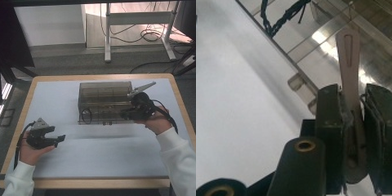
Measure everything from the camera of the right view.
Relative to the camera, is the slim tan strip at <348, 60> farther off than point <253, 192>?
Yep
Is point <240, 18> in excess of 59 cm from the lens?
Nope
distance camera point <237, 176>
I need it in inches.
About 10.2 in
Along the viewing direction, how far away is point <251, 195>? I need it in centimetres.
About 6.4 cm
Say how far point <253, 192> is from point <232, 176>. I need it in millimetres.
About 209 mm
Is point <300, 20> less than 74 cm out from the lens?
Yep
